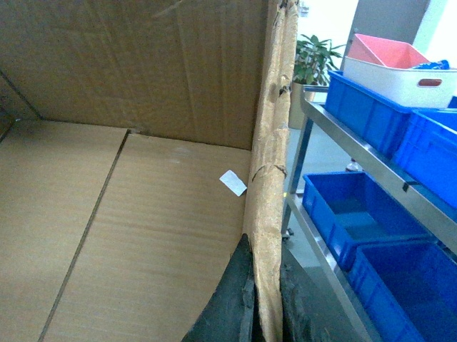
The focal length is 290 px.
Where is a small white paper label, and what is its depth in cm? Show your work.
Pixel: (229, 178)
Edges: (224, 174), (243, 192)
Size in pixels = sqrt((243 - 224)^2 + (192 - 174)^2) = 26 px
True size ≈ 2.8 cm
Distance = focal length * true size / size in pixels = 290 * 2.8 / 26 = 31.2 cm
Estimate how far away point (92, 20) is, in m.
0.212
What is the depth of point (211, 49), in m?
0.221
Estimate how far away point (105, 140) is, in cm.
32.3
